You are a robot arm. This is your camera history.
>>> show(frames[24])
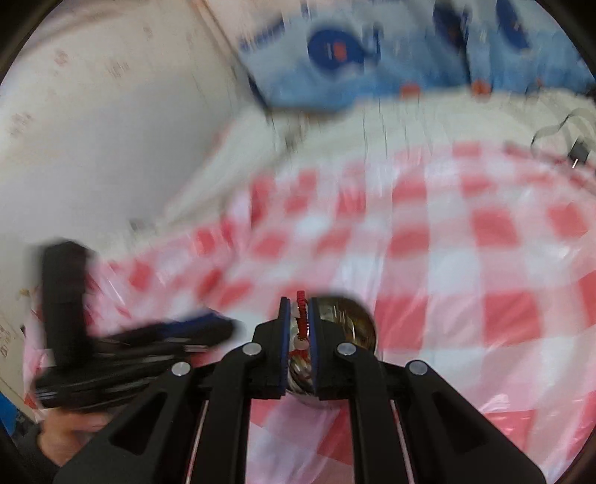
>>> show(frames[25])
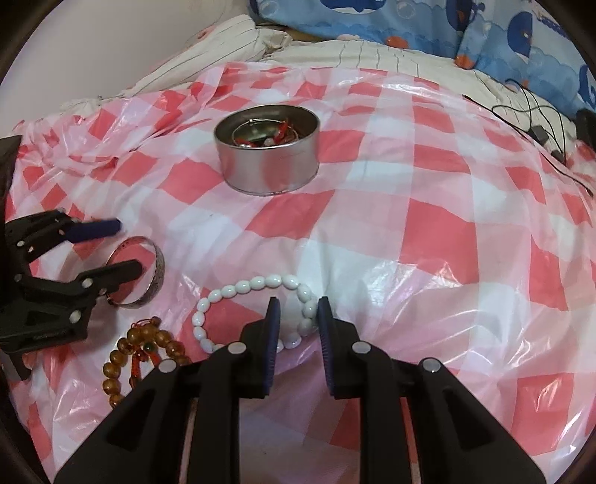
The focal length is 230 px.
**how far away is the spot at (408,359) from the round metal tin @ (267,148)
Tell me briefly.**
Around 162 millimeters.

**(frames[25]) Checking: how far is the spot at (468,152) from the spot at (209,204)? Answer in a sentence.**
I'd say 268 millimeters.

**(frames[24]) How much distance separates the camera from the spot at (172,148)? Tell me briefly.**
Roughly 771 millimeters.

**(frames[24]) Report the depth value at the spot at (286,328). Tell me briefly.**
Looks like 96 millimeters.

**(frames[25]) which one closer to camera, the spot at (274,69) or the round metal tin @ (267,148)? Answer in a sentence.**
The closer one is the round metal tin @ (267,148).

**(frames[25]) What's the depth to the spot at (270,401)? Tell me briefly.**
Looks like 92 millimeters.

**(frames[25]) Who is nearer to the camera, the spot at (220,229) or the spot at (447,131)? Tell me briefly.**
Looks like the spot at (220,229).

